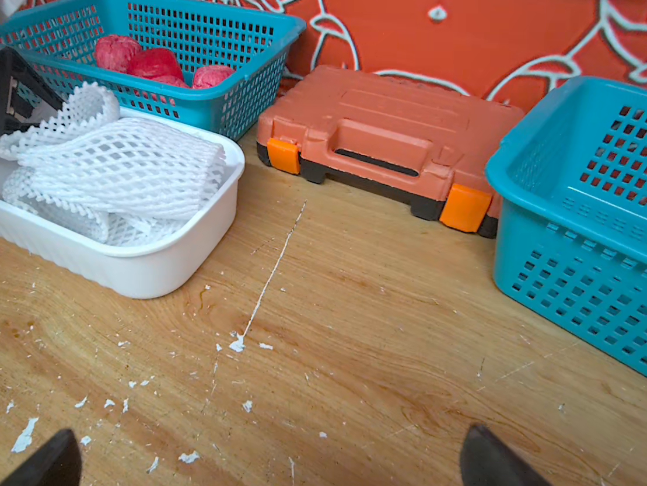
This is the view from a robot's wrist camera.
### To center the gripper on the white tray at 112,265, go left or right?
left

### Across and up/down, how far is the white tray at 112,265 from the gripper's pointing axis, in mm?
left: 118 and down: 64

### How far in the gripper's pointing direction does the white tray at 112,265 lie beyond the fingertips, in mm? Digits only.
178

